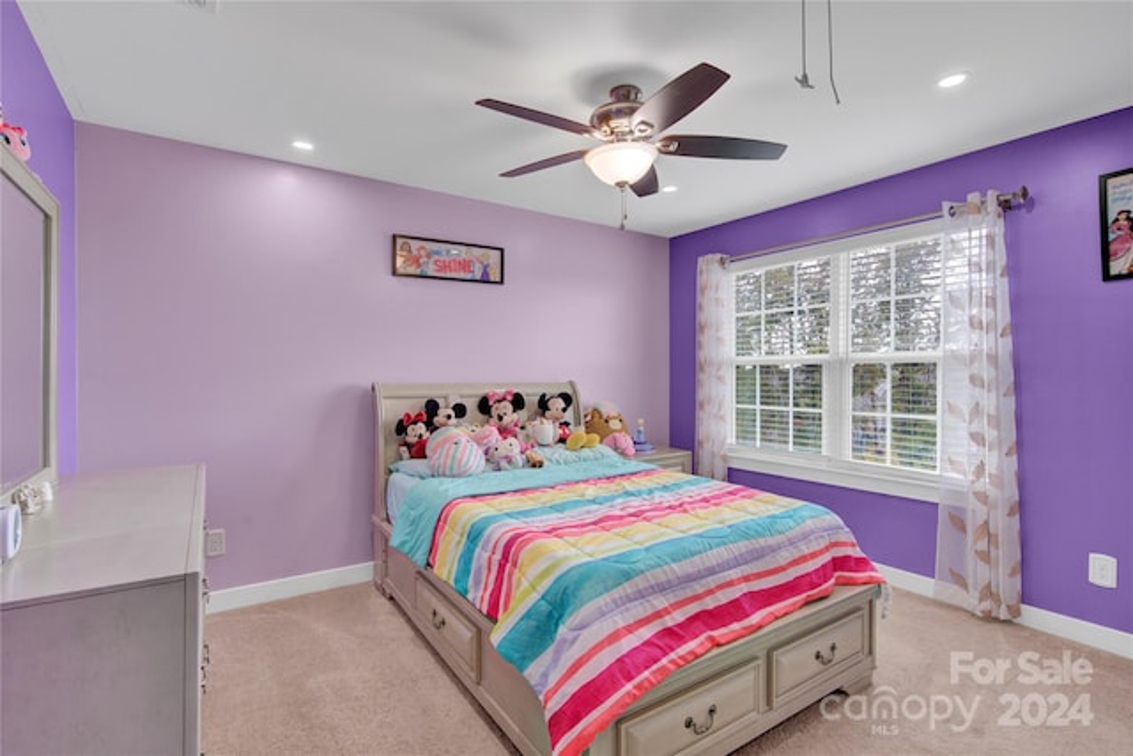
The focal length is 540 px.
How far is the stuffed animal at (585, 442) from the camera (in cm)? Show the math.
Opposite edges: (565, 443), (600, 437)
True size ≈ 24.2 cm
Size in the image = √((600 − 565)² + (443 − 437)²) = 36 px
Distance from the camera = focal length × true size / size in the image = 540 × 24.2 / 36 = 363.0 cm
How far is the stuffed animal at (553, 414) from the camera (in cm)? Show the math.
Opposite edges: (560, 391), (560, 443)
True size ≈ 37.3 cm
Size in the image = 443 − 391 = 52 px
Distance from the camera = focal length × true size / size in the image = 540 × 37.3 / 52 = 387.3 cm
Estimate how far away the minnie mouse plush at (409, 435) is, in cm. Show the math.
Opposite edges: (411, 412), (411, 459)
True size ≈ 28.9 cm
Size in the image = 459 − 412 = 47 px
Distance from the camera = focal length × true size / size in the image = 540 × 28.9 / 47 = 332.0 cm
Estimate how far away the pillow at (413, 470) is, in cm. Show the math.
Opposite edges: (390, 469), (430, 469)
True size ≈ 23.2 cm
Size in the image = 430 − 390 = 40 px
Distance from the camera = focal length × true size / size in the image = 540 × 23.2 / 40 = 313.2 cm
